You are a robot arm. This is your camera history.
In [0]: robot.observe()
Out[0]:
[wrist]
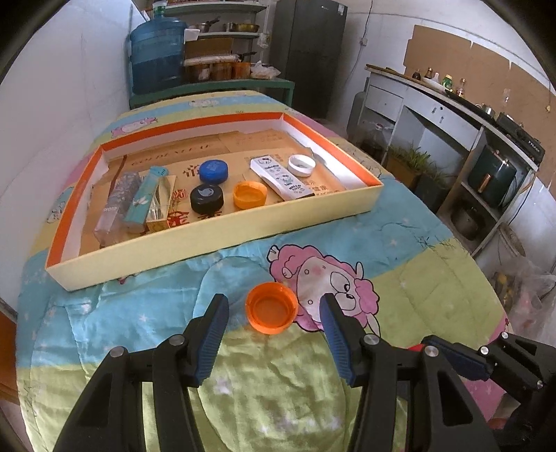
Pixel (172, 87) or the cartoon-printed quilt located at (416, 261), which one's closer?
cartoon-printed quilt located at (416, 261)

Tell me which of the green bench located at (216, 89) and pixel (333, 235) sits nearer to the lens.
pixel (333, 235)

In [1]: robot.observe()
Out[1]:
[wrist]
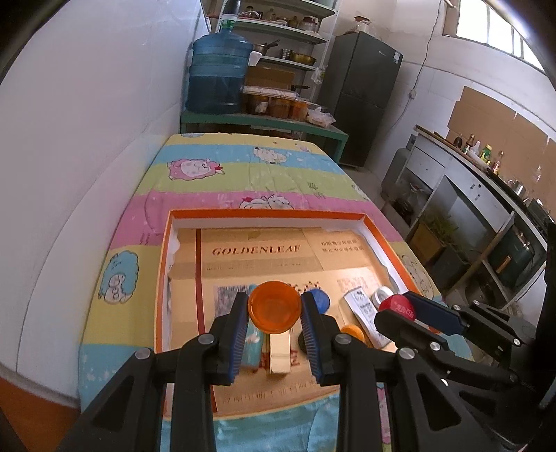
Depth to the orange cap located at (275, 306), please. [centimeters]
12.0

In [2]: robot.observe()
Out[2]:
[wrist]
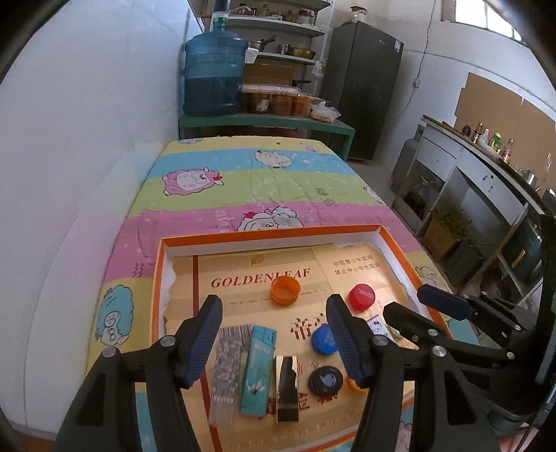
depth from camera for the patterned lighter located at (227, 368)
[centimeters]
14.2

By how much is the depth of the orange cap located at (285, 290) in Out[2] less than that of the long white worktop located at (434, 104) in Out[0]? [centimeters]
48.1

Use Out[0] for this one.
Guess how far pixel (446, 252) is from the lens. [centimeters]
18.0

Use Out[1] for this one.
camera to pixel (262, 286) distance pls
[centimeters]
12.1

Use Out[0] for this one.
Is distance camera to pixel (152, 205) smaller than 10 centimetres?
no

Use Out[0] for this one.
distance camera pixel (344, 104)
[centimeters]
183.9

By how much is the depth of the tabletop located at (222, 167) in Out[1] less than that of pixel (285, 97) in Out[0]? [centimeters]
52.1

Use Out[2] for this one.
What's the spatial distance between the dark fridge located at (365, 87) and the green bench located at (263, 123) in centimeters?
141.2

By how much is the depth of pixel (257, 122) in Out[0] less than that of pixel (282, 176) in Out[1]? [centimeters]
13.4

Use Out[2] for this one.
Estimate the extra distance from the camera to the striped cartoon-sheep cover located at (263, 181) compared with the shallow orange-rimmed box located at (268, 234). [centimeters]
14.2

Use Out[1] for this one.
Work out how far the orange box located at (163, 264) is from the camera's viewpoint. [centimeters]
19.3

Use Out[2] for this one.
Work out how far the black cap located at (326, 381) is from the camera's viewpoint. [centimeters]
15.1

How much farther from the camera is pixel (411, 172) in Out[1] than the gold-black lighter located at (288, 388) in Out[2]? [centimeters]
105.3

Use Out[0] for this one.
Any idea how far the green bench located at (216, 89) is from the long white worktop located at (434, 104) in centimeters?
110.0

